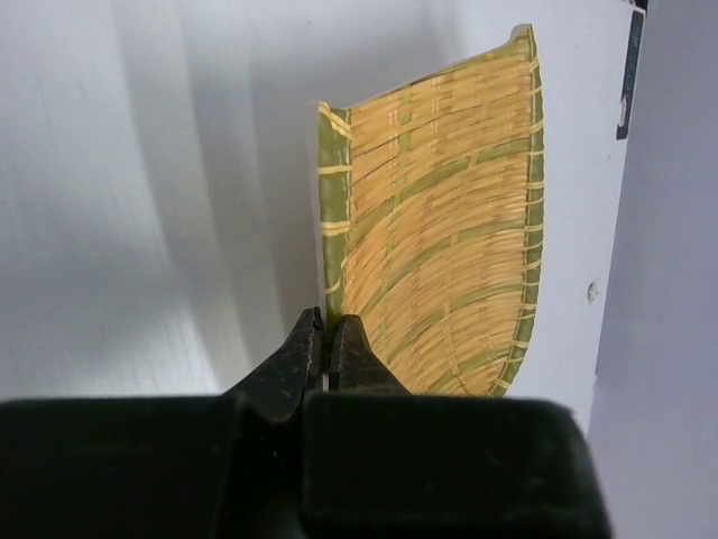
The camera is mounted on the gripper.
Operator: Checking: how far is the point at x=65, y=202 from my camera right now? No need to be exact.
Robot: approx. 5 inches
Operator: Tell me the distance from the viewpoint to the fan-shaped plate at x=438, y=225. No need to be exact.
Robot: approx. 8 inches
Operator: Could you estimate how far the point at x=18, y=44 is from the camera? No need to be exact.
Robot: approx. 4 inches
